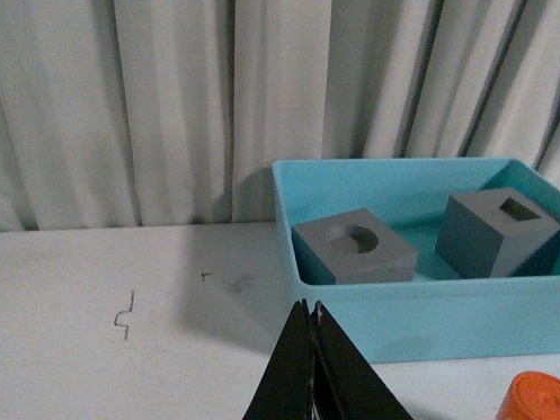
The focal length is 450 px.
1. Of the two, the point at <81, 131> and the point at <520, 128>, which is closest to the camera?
point at <81, 131>
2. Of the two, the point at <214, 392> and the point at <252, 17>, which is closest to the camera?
point at <214, 392>
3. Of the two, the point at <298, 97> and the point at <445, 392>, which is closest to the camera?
point at <445, 392>
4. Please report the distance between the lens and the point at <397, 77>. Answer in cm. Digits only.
53.0
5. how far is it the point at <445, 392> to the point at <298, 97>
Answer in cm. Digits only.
33.8
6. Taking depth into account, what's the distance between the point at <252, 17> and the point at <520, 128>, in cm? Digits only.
37.5
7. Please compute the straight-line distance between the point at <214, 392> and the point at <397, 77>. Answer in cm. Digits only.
39.5
